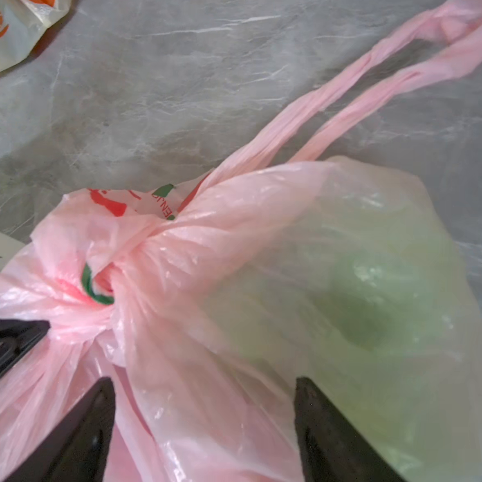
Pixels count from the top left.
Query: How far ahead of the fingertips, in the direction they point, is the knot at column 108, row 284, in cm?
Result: About 2.6 centimetres.
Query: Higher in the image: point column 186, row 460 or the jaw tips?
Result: The jaw tips.
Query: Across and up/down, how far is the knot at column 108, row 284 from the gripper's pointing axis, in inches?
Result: Left by 1.5 inches, then up by 0.9 inches.
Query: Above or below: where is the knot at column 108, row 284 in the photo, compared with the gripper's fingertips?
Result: Above.
